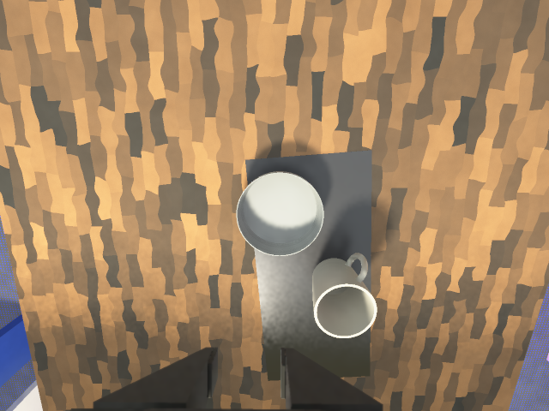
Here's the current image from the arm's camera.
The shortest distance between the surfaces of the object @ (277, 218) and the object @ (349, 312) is 5.3 cm.
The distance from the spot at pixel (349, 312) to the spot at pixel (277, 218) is 20.5 cm.
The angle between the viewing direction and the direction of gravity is 15°.
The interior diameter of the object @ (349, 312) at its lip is 8.8 cm.
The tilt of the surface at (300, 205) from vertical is 90°.
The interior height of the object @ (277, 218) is 4.0 cm.
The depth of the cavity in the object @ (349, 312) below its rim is 10.5 cm.
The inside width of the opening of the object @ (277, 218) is 14.1 cm.
